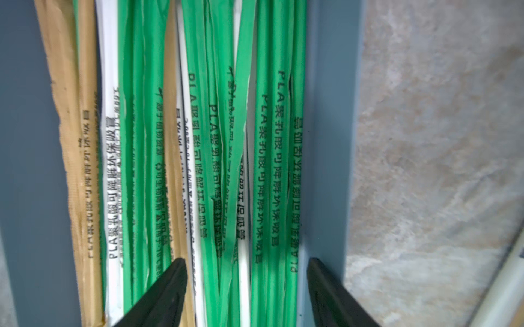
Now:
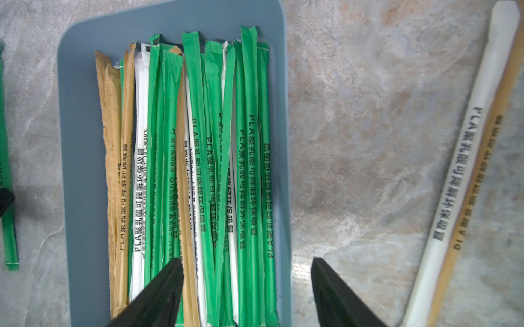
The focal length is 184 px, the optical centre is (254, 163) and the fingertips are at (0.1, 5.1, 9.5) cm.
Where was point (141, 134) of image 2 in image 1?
[110, 95]
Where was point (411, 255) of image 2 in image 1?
[480, 274]
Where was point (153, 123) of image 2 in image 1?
[127, 78]
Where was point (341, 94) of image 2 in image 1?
[414, 48]
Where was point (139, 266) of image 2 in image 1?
[117, 276]
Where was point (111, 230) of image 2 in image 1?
[75, 230]
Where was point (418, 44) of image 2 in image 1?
out of view
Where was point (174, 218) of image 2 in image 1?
[163, 219]
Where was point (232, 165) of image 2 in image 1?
[246, 148]
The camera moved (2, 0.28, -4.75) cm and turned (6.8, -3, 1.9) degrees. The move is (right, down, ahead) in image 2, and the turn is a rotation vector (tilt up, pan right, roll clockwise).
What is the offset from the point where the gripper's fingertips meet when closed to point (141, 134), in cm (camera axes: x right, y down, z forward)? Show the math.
In image 1: (110, 95)
Lens distortion: small
Corrected for the turn = (110, 95) rotated by (-6.8, 3, -1.9) degrees = (128, 125)
Shift in x = 128 - 141 = -13 px
Pixels from centre = 128 - 254 = -126 px
Depth = (focal length × move right - pixels from centre × move ahead) / shift = (184 × 2 - (-126) × (-4.75)) / (-13) = (368 - 598.5) / (-13) = -230.5 / (-13) = 17.7 cm
Right of the camera ≈ -10.9 cm
Down from the camera ≈ -2.6 cm
Offset = (right, down, depth) - fingertips = (-10.9, -2.6, 17.7) - (0.1, 5.1, 9.5) = (-11.0, -7.7, 8.2) cm
Between the fingers? no
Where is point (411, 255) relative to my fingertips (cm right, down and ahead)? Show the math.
In image 1: (480, 274)
Lens distortion: small
Corrected for the turn = (480, 274) rotated by (-6.8, 3, -1.9) degrees = (532, 307)
Shift in x = 532 - 411 = 121 px
Pixels from centre = 532 - 254 = 278 px
Depth = (focal length × move right - pixels from centre × move ahead) / shift = (184 × 2 - 278 × (-4.75)) / 121 = (368 - (-1320.5)) / 121 = 1688.5 / 121 = 14.0 cm
Right of the camera ≈ 12.0 cm
Down from the camera ≈ 6.5 cm
Offset = (right, down, depth) - fingertips = (12.0, 6.5, 14.0) - (0.1, 5.1, 9.5) = (11.9, 1.4, 4.5) cm
Between the fingers? no
